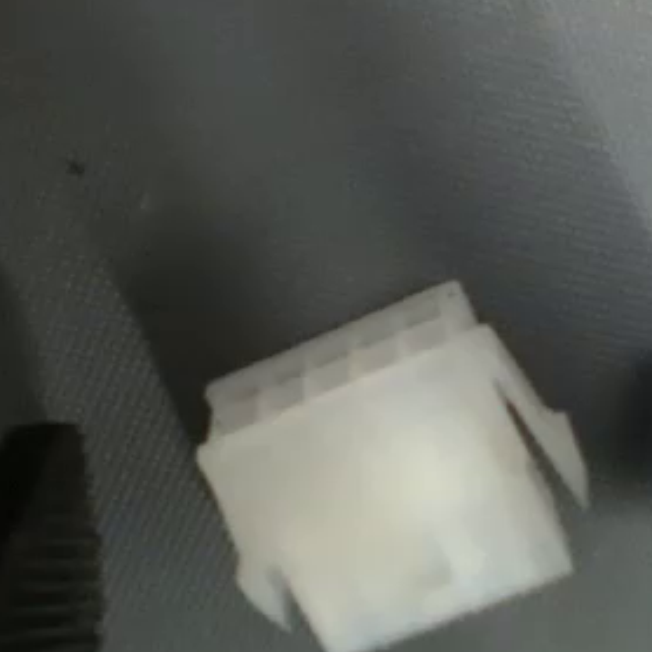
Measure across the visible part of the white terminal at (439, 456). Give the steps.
Physical span ≈ 2.8 cm
Endpoints: (234, 542), (552, 410)
Span in the image = √((552 − 234)² + (542 − 410)²) = 344 px
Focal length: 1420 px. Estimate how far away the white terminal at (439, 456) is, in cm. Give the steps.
Depth = focal length × physical span ÷ span in the image = 1420 × 2.8 ÷ 344 = 11.6 cm
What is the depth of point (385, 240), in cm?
11.7
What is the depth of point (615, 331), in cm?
12.0
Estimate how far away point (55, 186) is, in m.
0.12
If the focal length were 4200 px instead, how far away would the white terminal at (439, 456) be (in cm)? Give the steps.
Depth = focal length × physical span ÷ span in the image = 4200 × 2.8 ÷ 344 = 34.2 cm
